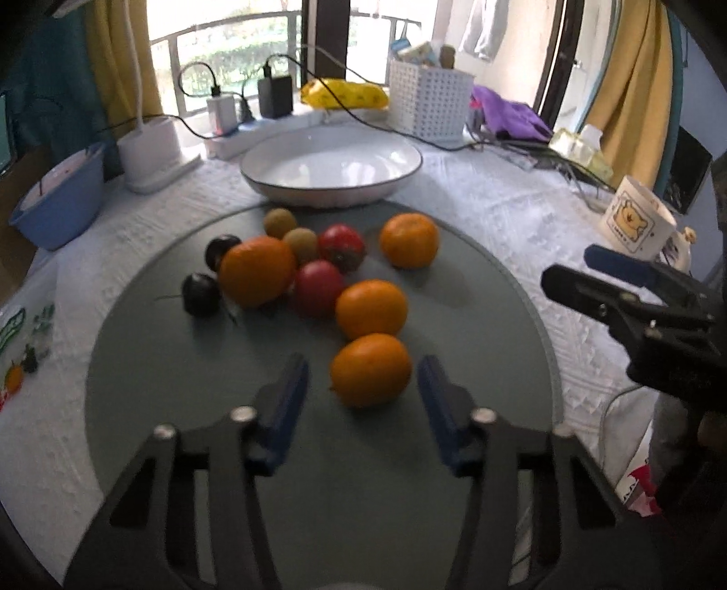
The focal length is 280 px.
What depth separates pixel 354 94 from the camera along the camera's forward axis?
1.176 ft

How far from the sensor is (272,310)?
6.36 inches

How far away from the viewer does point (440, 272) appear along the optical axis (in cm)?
18.9

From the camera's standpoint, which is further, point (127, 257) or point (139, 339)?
point (127, 257)

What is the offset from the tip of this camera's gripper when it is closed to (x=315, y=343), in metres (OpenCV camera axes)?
(-0.025, -0.008, 0.020)

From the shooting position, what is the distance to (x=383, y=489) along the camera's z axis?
0.341 ft

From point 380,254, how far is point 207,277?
11.7cm

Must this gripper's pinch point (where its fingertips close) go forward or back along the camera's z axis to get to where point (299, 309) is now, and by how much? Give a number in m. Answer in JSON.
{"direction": "forward", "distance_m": 0.022}

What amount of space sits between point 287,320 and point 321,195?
0.311ft

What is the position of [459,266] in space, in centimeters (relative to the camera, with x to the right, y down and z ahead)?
(7.1, -2.0, 19.4)

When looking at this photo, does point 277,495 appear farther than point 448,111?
No

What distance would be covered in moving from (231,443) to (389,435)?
0.268 feet

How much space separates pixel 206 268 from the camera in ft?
0.591

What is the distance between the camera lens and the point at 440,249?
0.669 feet

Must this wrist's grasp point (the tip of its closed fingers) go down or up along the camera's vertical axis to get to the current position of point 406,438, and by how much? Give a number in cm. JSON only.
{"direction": "down", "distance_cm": 3.5}

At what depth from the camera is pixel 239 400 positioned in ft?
0.412

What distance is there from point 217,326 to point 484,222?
9.22 inches

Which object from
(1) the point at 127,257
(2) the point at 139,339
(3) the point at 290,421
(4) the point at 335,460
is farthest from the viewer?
(1) the point at 127,257

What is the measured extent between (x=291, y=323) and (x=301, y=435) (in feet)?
0.211

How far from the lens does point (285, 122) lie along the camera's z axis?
13.29 inches

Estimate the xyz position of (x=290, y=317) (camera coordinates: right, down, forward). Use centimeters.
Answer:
(-4.2, 1.4, 15.9)

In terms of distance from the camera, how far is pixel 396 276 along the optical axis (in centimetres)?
18.4

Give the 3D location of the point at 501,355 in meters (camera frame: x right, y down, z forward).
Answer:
(0.085, 0.037, 0.151)

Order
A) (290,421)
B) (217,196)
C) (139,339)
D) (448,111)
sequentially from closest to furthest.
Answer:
(290,421) < (139,339) < (217,196) < (448,111)

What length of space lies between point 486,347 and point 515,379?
1.08 inches

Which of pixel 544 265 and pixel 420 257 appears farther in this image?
pixel 544 265

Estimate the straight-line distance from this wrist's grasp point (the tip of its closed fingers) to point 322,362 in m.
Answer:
0.024
